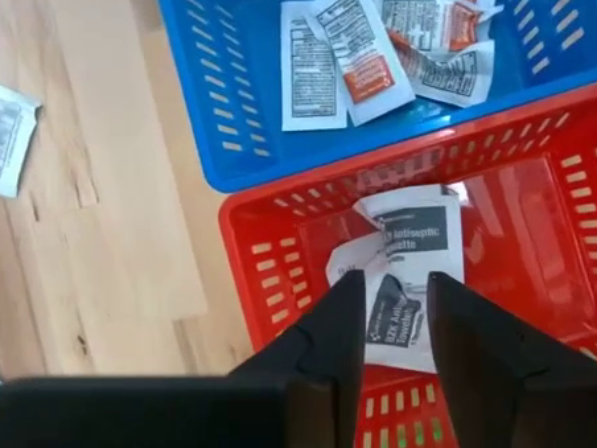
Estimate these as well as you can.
Input: For the next grasp on the blue bin near (556, 32), shift left or shift right?
Output: right
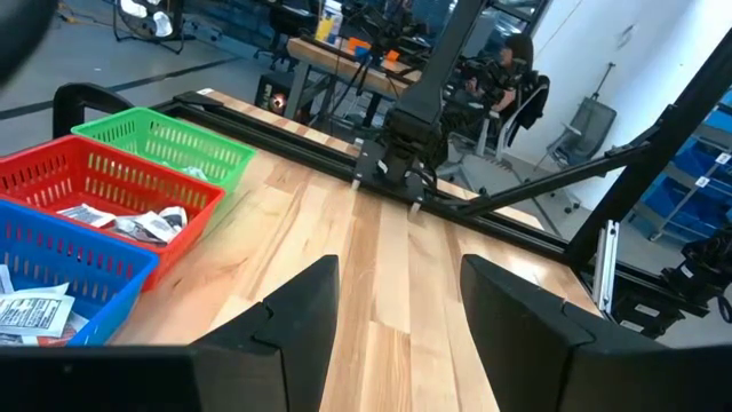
Input: For the next grasp on the blue bin near (54, 253), shift left or shift right?
Output: left
